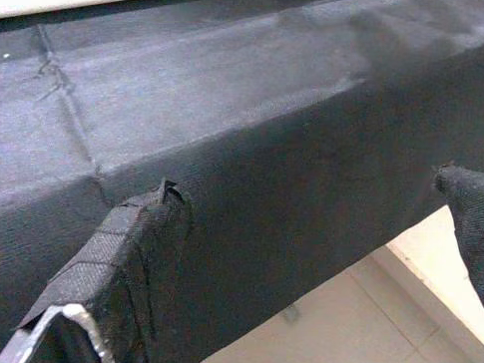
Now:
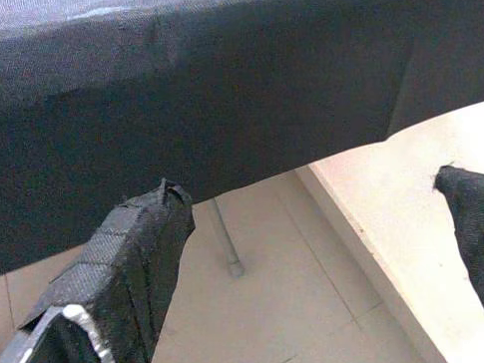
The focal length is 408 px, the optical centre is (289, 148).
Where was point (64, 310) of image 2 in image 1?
on the gripper
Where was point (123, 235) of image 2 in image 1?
on the gripper
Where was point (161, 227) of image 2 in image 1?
on the gripper
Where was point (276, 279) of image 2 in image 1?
[332, 319]
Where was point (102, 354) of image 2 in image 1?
on the gripper
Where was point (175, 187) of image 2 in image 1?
on the gripper
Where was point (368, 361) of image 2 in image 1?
out of view
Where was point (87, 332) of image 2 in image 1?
on the gripper
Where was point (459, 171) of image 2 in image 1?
on the gripper
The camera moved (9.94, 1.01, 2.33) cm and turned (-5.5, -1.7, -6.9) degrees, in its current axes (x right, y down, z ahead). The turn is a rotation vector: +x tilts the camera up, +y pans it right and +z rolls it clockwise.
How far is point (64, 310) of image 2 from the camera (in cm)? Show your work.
Same point in image 1: it moves with the camera, so can't triangulate
Depth: about 5.9 cm
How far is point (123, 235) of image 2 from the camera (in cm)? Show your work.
Same point in image 1: it moves with the camera, so can't triangulate
Depth: about 7.3 cm
